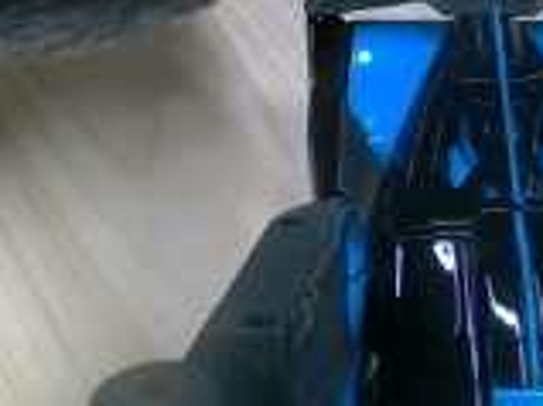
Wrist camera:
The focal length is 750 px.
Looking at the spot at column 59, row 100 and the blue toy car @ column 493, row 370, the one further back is the spot at column 59, row 100.
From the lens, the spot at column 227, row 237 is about 151 mm away.
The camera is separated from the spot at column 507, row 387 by 77 mm.
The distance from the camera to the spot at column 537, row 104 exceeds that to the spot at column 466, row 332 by 20 mm.
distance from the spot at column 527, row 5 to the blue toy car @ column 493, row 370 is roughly 70 mm
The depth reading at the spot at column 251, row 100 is 171 mm.
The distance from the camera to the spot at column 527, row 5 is 121 mm.
